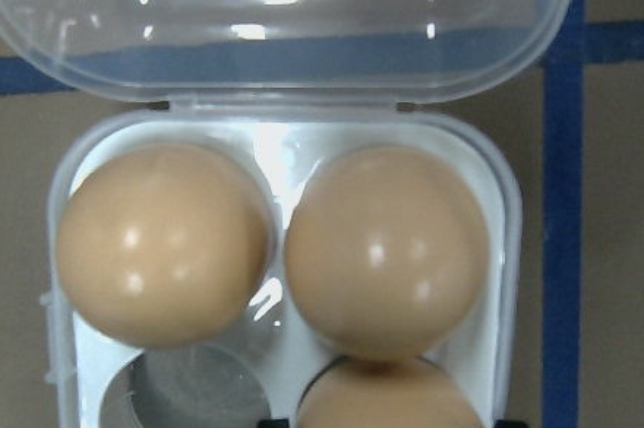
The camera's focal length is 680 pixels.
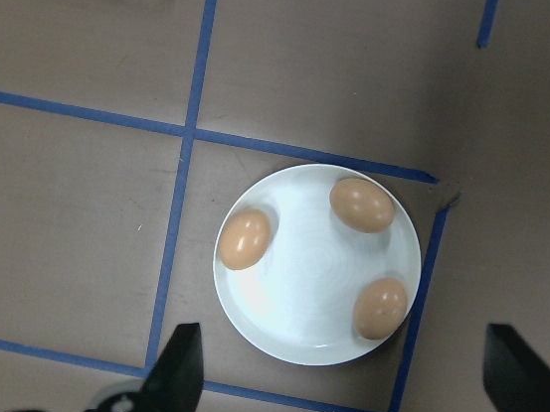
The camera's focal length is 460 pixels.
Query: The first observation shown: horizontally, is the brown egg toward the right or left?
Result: left
